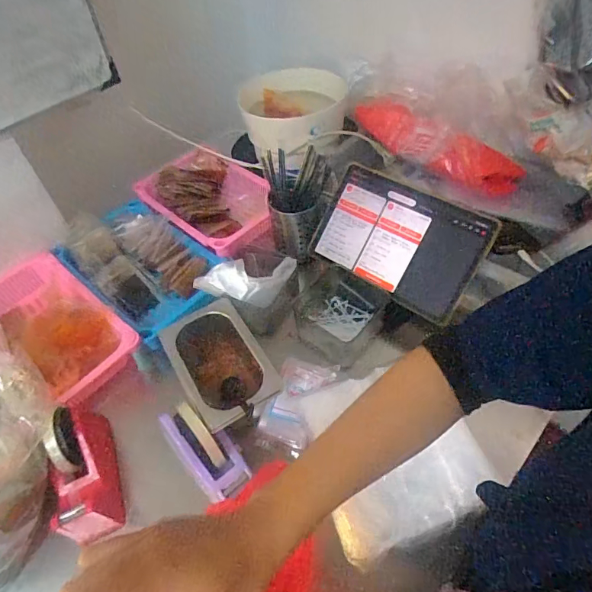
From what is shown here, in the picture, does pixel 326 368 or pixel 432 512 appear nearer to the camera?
pixel 432 512

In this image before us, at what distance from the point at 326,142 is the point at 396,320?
393 millimetres

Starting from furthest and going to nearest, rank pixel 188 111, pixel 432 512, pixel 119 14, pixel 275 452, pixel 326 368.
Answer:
pixel 188 111, pixel 119 14, pixel 326 368, pixel 275 452, pixel 432 512

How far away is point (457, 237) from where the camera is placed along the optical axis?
2.024ft

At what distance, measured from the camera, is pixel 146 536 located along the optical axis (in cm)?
27.5

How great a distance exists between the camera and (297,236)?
2.417 feet

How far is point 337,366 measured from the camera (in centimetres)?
64.6

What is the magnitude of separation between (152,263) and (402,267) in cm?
42.2

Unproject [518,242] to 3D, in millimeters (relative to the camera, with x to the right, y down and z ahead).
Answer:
(328, -78, 647)

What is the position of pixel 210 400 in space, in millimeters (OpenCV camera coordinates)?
(-127, 154, 655)

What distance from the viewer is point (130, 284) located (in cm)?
73.7

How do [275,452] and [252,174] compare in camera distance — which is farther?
[252,174]

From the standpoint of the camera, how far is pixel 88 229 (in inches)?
30.17

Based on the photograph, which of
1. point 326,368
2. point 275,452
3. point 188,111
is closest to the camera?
point 275,452

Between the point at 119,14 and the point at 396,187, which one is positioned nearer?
the point at 396,187

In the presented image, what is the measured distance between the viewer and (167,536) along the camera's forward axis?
10.85 inches

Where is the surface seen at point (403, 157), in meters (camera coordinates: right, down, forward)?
(0.196, -0.252, 0.794)

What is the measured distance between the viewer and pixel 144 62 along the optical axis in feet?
3.134

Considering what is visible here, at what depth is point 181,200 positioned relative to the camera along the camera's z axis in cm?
85.8

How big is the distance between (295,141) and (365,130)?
5.38 inches

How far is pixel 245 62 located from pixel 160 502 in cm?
88.6

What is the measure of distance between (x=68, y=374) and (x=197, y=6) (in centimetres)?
63.8

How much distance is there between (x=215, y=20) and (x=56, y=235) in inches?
18.56
